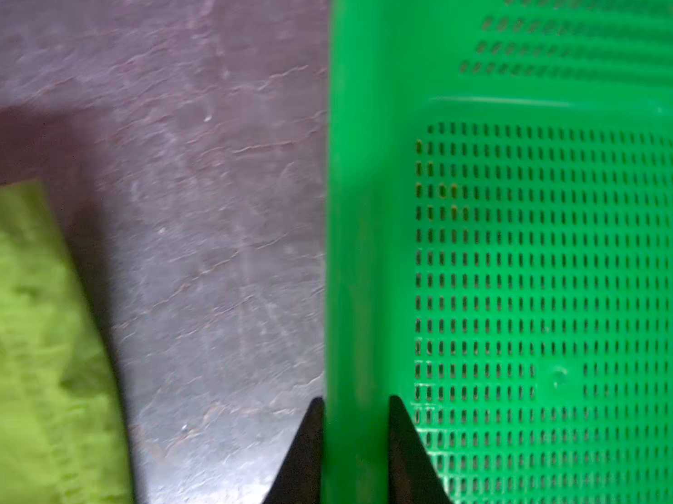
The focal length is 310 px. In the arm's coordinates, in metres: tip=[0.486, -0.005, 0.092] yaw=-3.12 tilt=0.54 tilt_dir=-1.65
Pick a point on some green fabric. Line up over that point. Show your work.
Green fabric: pixel (23, 452)
Going straight down, the gripper lands at: (348, 417)
Gap right in the picture ≈ -0.142 m
Gap up in the picture ≈ -0.033 m
Picture right, in the arm's axes = (cos(yaw), sin(yaw)) = (cos(-3.12), sin(-3.12)) = (-1.000, -0.022)
Picture up, in the arm's axes = (-sin(yaw), cos(yaw)) = (0.022, -1.000)
Move = gap right × picture right + gap up × picture up = -0.142 × (-1.000, -0.022) + (-0.033) × (0.022, -1.000) = (0.141, 0.036) m
Goal = tip + move = (0.486, -0.005) + (0.141, 0.036) = (0.627, 0.031) m
Length of the move = √(0.141² + 0.036²) = 0.146 m
Lined up to begin with (within 0.02 m)? 0.146 ≥ 0.02, so no
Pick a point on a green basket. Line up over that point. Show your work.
Green basket: pixel (561, 158)
Going straight down, the gripper lands at: (348, 417)
Gap right in the picture ≈ 0.124 m
Gap up in the picture ≈ 0.099 m
Picture right, in the arm's axes = (cos(yaw), sin(yaw)) = (cos(-3.12), sin(-3.12)) = (-1.000, -0.022)
Picture up, in the arm's axes = (-sin(yaw), cos(yaw)) = (0.022, -1.000)
Move = gap right × picture right + gap up × picture up = 0.124 × (-1.000, -0.022) + 0.099 × (0.022, -1.000) = (-0.122, -0.102) m
Goal = tip + move = (0.486, -0.005) + (-0.122, -0.102) = (0.364, -0.107) m
Length of the move = √((-0.122)² + (-0.102)²) = 0.159 m
Lined up to begin with (within 0.02 m)? 0.159 ≥ 0.02, so no
